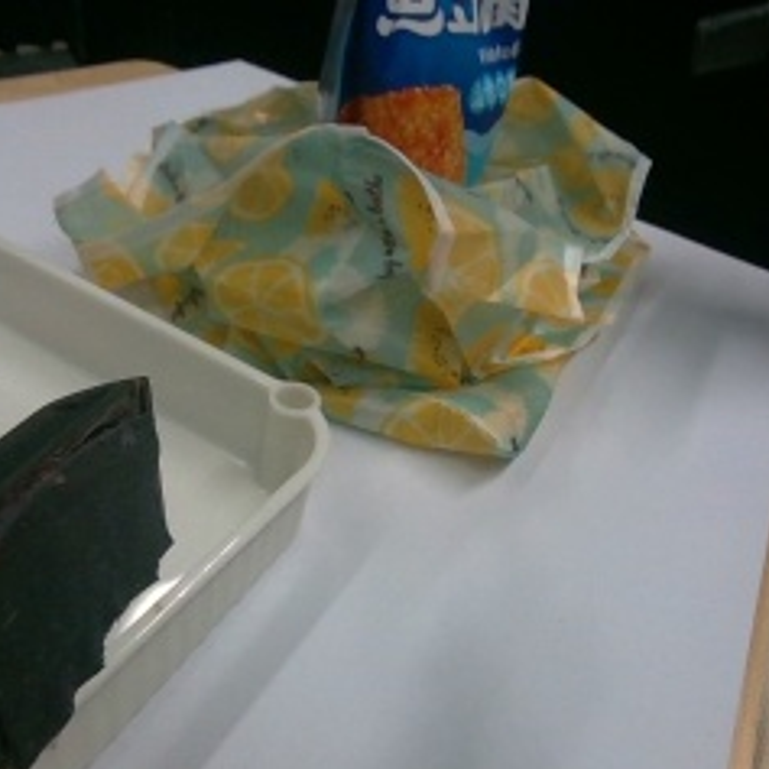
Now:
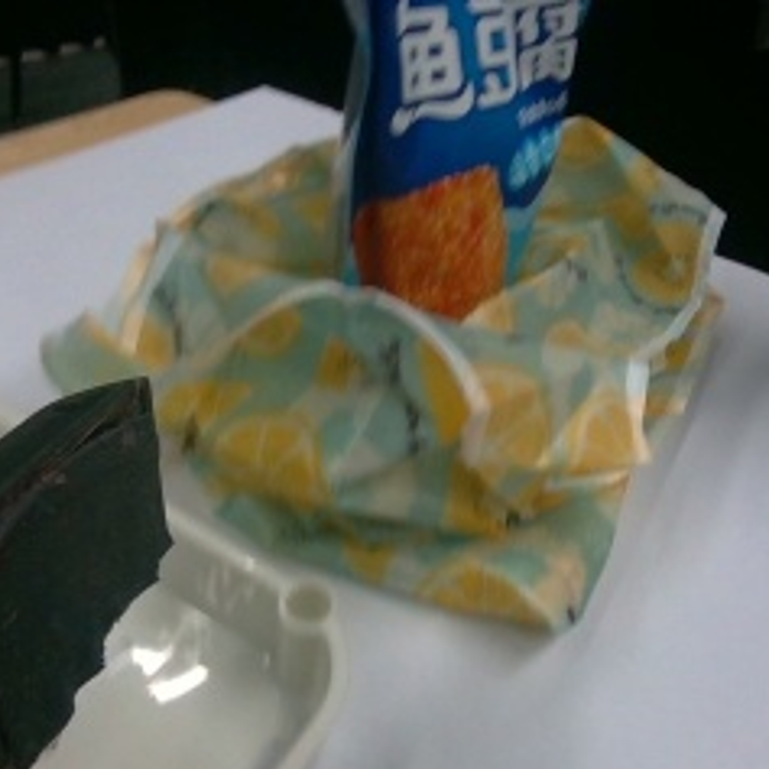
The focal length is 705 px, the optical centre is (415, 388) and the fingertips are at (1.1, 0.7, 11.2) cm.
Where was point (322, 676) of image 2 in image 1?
[305, 450]
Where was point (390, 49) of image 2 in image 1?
out of view
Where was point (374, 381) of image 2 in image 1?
[357, 220]
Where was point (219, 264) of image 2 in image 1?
[218, 142]
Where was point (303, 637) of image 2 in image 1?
[290, 419]
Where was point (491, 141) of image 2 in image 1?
[456, 65]
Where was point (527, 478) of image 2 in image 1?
[480, 327]
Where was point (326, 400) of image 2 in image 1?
[313, 244]
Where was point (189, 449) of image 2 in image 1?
[189, 306]
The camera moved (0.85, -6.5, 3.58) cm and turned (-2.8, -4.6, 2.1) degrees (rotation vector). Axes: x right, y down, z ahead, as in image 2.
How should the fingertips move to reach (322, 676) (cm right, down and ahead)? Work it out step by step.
Same point in image 1: (305, 450)
Lens distortion: small
Corrected for the turn = (305, 450) rotated by (2.8, 4.6, -2.1) degrees = (364, 418)
Disparity in y = 418 - 676 = -258 px
Pixels from centre = 418 - 388 = 30 px
Depth = (focal length · move down - pixels from centre · move ahead) / disparity = (705 · (-6.5) - 30 · 3.58) / (-258) = (-4582.5 - 107.4) / (-258) = -4689.9 / (-258) = 18.2 cm
Right of the camera = (x - centre x) · depth / focal length = (322 - 415) · 18.2 / 705 = -2.4 cm
Down from the camera = (y - centre y) · depth / focal length = (676 - 388) · 18.2 / 705 = 7.4 cm
From the fingertips = (right, down, depth) - fingertips = (-2.4, 7.4, 18.2) - (1.1, 0.7, 11.2) = (-3.5, 6.7, 7.0) cm
Between the fingers? no
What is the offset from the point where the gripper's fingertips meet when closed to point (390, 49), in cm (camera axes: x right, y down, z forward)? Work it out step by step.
Same point in image 1: out of view, so can't triangulate
Depth by eye ≈ 20.9 cm
Right of the camera = (x - centre x) · depth / focal length = (390 - 415) · 20.9 / 705 = -0.7 cm
Down from the camera = (y - centre y) · depth / focal length = (49 - 388) · 20.9 / 705 = -10.0 cm
From the fingertips = (right, down, depth) - fingertips = (-0.7, -10.0, 20.9) - (1.1, 0.7, 11.2) = (-1.8, -10.7, 9.7) cm
Between the fingers? no
